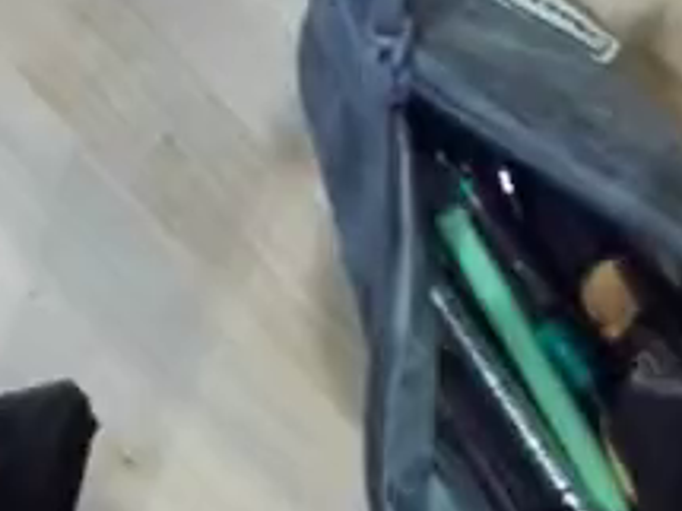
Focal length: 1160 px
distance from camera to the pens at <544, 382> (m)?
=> 0.351 meters
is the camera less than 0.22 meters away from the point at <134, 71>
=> no
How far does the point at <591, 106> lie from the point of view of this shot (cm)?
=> 31.1 centimeters
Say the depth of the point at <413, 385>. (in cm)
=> 31.3 centimeters
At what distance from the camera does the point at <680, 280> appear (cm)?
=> 34.1 centimeters
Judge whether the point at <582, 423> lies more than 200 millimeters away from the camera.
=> yes
